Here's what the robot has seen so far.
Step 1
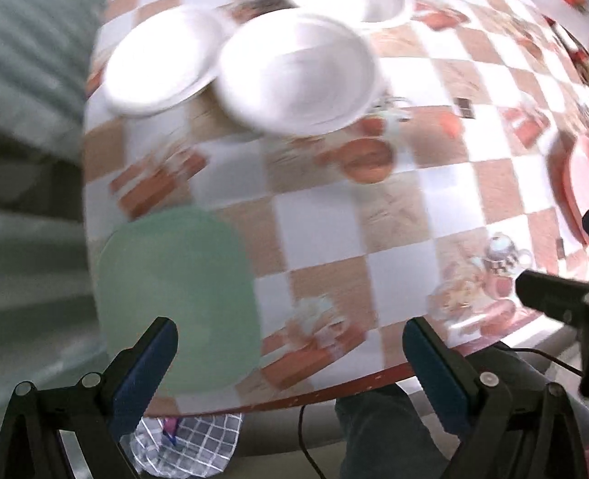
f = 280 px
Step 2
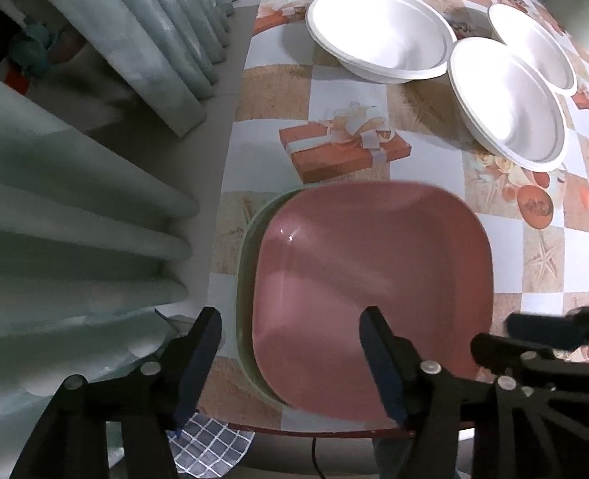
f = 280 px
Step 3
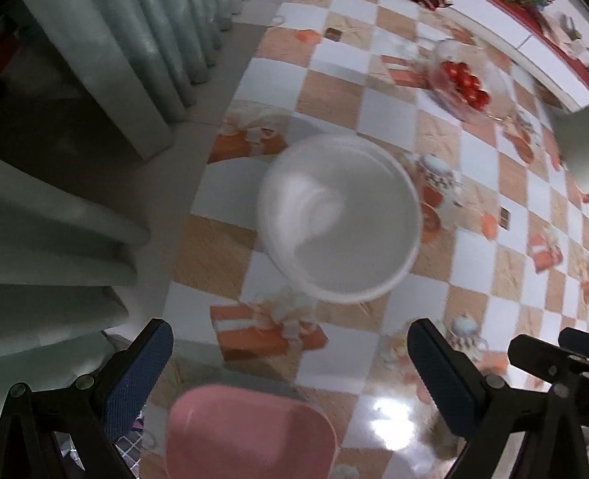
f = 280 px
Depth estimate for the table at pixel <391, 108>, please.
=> About 27.2 cm
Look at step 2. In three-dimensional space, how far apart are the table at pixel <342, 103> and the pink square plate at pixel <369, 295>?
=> About 15.2 cm
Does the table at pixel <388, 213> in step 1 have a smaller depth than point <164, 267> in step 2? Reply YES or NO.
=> YES
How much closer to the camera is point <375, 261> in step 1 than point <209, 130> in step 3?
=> 59.4 cm
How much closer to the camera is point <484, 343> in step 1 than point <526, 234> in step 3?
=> 4.8 cm
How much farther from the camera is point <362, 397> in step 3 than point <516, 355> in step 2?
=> 14.2 cm
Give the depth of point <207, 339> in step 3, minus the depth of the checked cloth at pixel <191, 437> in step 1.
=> -29.5 cm
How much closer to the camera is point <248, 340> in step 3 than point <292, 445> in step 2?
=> 38.4 cm
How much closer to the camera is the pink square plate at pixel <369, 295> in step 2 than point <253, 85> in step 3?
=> 7.2 cm
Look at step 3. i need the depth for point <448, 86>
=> About 24.2 cm
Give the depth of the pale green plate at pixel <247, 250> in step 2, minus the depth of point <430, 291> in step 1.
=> -5.7 cm
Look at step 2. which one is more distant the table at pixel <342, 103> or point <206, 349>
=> The table at pixel <342, 103>
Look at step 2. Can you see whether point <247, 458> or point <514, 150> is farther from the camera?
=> Point <247, 458>
